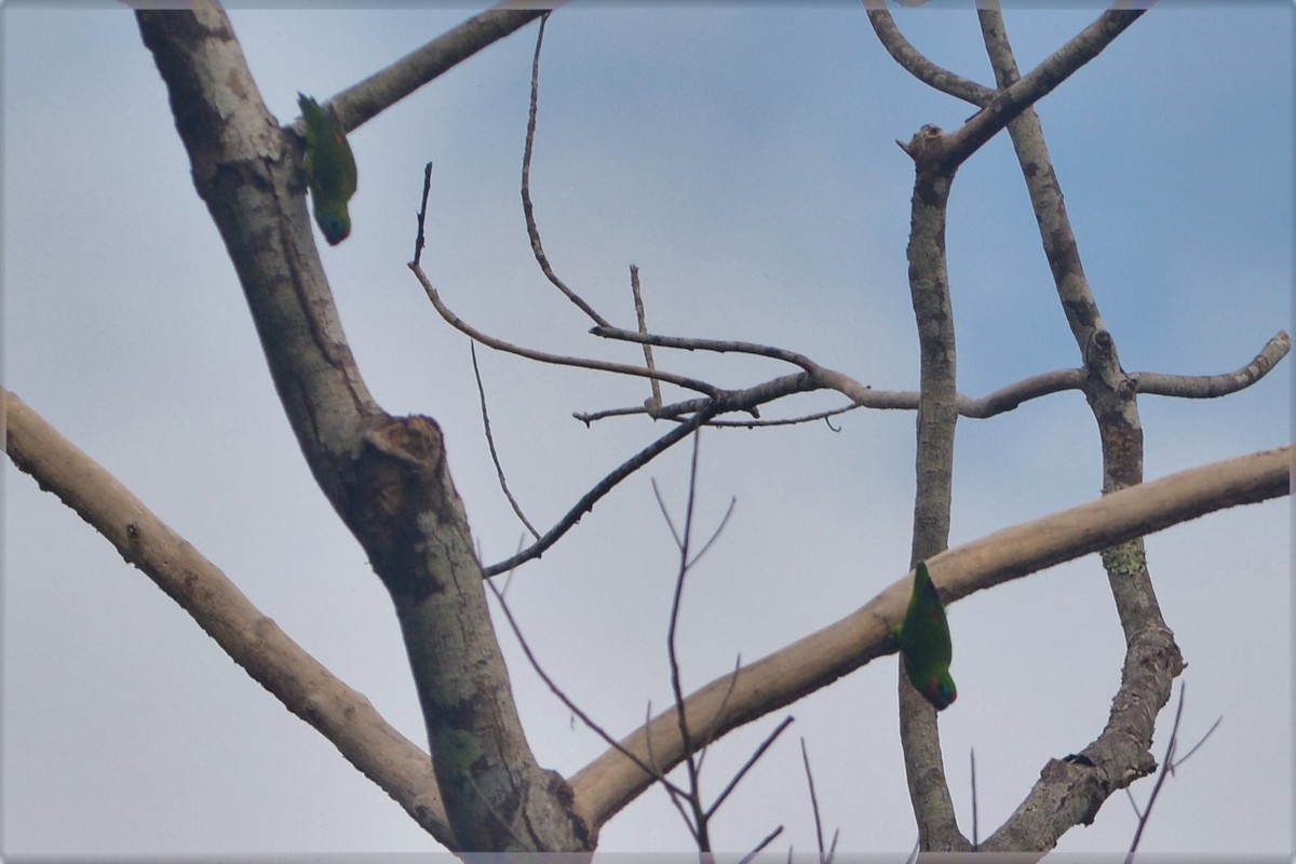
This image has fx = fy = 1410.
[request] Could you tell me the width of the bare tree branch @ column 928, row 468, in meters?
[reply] My estimate is 0.031 m.
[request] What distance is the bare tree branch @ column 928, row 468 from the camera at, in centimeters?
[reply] Depth: 144.1 cm.
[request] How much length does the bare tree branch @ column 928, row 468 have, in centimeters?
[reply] 71.8 cm end to end.
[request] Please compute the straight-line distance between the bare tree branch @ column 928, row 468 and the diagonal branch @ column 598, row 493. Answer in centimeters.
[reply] About 34.3 cm apart.
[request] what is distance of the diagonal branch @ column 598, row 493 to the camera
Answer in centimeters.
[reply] Around 136.9 cm.
